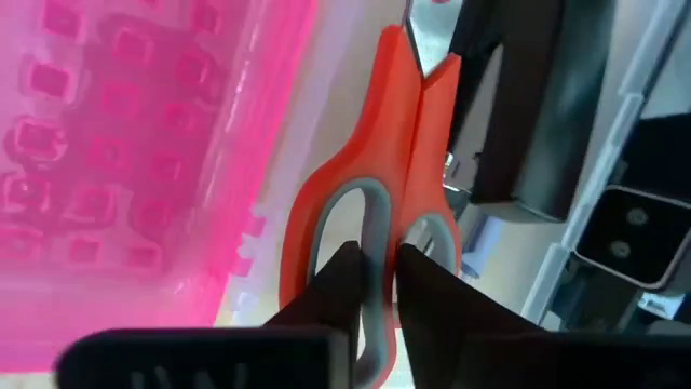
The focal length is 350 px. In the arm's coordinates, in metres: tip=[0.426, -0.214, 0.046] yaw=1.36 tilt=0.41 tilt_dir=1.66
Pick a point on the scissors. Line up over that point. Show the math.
Scissors: at (387, 163)
Spot straight below the gripper: (339, 226)
Gap right in the image ≈ -0.006 m, after correcting for the viewing angle (in raw pixels, the point is right of the landing spot)
Gap up in the image ≈ 0.032 m
Image right, in the arm's axes = (cos(yaw), sin(yaw)) = (cos(1.36), sin(1.36)) = (0.209, 0.978)
Image up, in the arm's axes = (-sin(yaw), cos(yaw)) = (-0.978, 0.209)
Move = gap right × image right + gap up × image up = -0.006 × (0.209, 0.978) + 0.032 × (-0.978, 0.209) = (-0.033, 0.001) m
Target = tip + move = (0.426, -0.214) + (-0.033, 0.001) = (0.393, -0.213) m
Length of the move = √((-0.033)² + 0.001²) = 0.033 m
Lined up before moving (within 0.02 m)? 0.033 ≥ 0.02, so no
